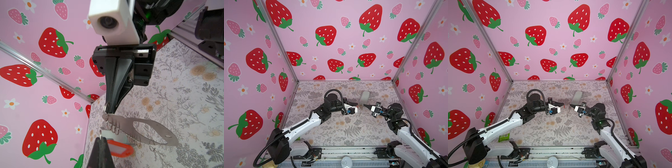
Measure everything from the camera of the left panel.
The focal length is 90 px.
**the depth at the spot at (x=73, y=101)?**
75.2 centimetres

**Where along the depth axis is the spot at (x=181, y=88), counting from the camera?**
37.0 centimetres

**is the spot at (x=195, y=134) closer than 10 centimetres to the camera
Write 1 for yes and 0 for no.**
0

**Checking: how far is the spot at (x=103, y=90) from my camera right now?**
82.1 centimetres

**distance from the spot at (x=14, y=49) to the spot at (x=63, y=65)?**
32.4 centimetres

